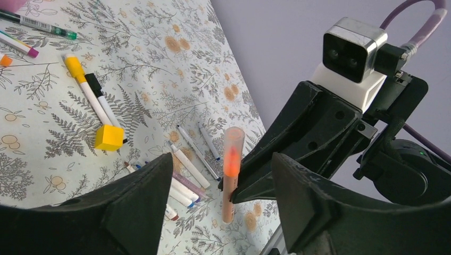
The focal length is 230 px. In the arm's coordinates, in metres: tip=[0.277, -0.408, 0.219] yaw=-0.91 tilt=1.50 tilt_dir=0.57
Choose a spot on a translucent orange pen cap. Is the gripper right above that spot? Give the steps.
Translucent orange pen cap: pixel (234, 135)
Where the gripper would land: (89, 210)
Gap right in the image ~ 0.000 m
Gap up in the image ~ 0.014 m
Image right, in the arm's axes = (cos(yaw), sin(yaw)) = (cos(-0.91), sin(-0.91)) = (0.614, -0.790)
Image up, in the arm's axes = (-sin(yaw), cos(yaw)) = (0.790, 0.614)
Move = gap right * image right + gap up * image up = 0.000 * (0.614, -0.790) + 0.014 * (0.790, 0.614) = (0.011, 0.009) m
New position = tip + move = (0.277, -0.408) + (0.011, 0.009) = (0.288, -0.399) m
Length of the move = sqrt(0.011**2 + 0.009**2) = 0.014 m
Lined up (within 0.02 m)? 0.014 < 0.02, so yes
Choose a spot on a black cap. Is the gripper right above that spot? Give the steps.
Black cap: pixel (91, 79)
Where the gripper would land: (89, 210)
Gap right in the image ~ -0.054 m
Gap up in the image ~ 0.159 m
Image right, in the arm's axes = (cos(yaw), sin(yaw)) = (cos(-0.91), sin(-0.91)) = (0.614, -0.790)
Image up, in the arm's axes = (-sin(yaw), cos(yaw)) = (0.790, 0.614)
Move = gap right * image right + gap up * image up = -0.054 * (0.614, -0.790) + 0.159 * (0.790, 0.614) = (0.092, 0.140) m
New position = tip + move = (0.277, -0.408) + (0.092, 0.140) = (0.369, -0.268) m
Length of the move = sqrt(0.092**2 + 0.140**2) = 0.168 m
Lined up (within 0.02 m)? 0.168 >= 0.02, so no
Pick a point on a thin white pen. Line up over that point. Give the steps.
Thin white pen: pixel (206, 135)
Where the gripper would land: (89, 210)
Gap right in the image ~ 0.164 m
Gap up in the image ~ 0.173 m
Image right, in the arm's axes = (cos(yaw), sin(yaw)) = (cos(-0.91), sin(-0.91)) = (0.614, -0.790)
Image up, in the arm's axes = (-sin(yaw), cos(yaw)) = (0.790, 0.614)
Move = gap right * image right + gap up * image up = 0.164 * (0.614, -0.790) + 0.173 * (0.790, 0.614) = (0.237, -0.023) m
New position = tip + move = (0.277, -0.408) + (0.237, -0.023) = (0.514, -0.431) m
Length of the move = sqrt(0.237**2 + (-0.023)**2) = 0.238 m
Already lined up (within 0.02 m)? 0.238 >= 0.02, so no
